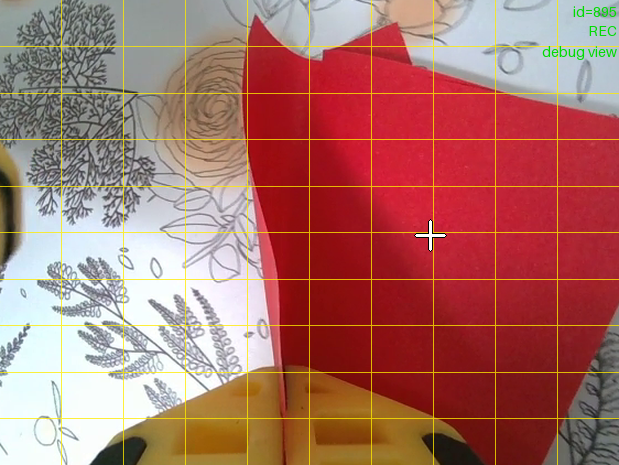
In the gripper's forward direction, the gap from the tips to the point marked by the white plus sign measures 1.2 cm.
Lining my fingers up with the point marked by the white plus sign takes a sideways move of 3.1 cm to the right.
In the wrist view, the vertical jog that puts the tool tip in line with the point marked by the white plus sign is 3.1 cm up.
